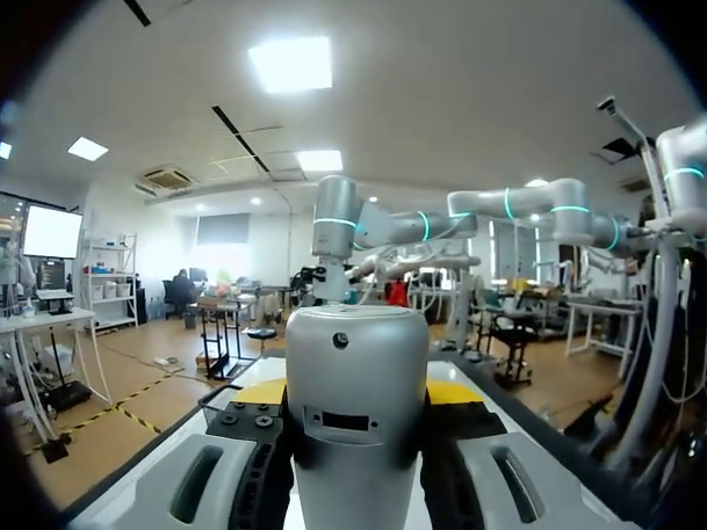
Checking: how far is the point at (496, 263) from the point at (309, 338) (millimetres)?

5240 millimetres.

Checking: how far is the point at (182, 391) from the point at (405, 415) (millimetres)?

2359 millimetres.

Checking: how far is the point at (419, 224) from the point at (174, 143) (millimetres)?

3182 millimetres.

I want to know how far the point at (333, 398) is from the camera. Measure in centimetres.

6.9 centimetres.

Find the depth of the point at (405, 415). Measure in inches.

2.8 inches.

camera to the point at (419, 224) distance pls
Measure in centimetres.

71.2 centimetres.

